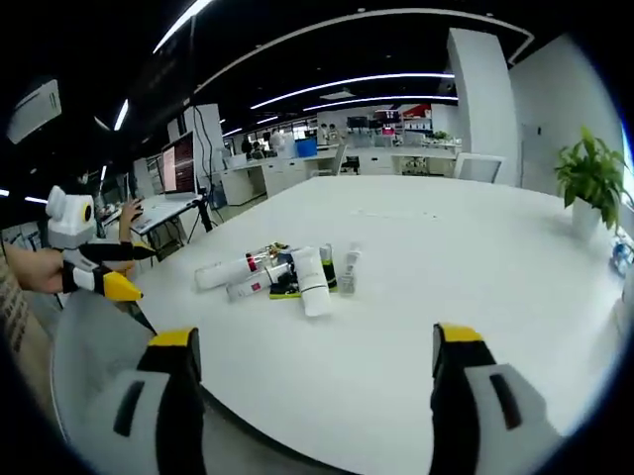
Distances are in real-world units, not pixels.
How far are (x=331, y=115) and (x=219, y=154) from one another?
3.34m

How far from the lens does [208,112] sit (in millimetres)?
3724

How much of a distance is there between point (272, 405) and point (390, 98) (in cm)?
640.9

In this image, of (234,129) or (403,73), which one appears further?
(234,129)

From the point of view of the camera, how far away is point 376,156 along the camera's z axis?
7.256 feet

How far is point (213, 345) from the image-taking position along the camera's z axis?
9.81 inches

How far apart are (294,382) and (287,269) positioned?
212 mm

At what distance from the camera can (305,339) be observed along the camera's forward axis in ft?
0.83

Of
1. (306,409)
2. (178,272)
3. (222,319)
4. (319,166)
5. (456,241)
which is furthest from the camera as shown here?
(319,166)

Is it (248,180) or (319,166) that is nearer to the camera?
(319,166)

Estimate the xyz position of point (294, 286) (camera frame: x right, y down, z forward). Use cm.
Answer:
(-3.7, 8.8, 35.6)

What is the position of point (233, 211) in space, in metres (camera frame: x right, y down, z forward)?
(-1.446, -0.439, 3.442)

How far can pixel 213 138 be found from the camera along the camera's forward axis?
3912 millimetres

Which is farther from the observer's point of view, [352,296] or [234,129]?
[234,129]

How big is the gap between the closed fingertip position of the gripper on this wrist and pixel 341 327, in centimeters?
15.4

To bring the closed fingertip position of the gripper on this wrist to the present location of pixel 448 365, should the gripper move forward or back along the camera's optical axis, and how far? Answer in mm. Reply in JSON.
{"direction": "back", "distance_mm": 69}

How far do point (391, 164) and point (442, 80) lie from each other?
408.4 centimetres

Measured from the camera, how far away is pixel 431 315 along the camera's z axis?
24.6 cm

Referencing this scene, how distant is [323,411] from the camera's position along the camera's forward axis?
0.516ft

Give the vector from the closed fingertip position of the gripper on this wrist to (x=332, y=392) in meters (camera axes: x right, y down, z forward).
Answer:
(0.007, 0.113, 0.050)

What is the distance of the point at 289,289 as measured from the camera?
1.156 ft

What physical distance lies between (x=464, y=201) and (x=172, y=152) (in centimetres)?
113.5

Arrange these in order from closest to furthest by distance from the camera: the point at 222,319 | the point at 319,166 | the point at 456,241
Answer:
1. the point at 222,319
2. the point at 456,241
3. the point at 319,166

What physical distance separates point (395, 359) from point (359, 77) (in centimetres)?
518.6

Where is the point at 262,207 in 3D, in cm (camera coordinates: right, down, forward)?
(-22.5, -12.1, 84.8)

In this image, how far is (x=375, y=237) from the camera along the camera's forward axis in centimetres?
47.8

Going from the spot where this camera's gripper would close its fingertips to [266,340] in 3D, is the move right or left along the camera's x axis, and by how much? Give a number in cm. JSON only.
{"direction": "left", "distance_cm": 7.9}
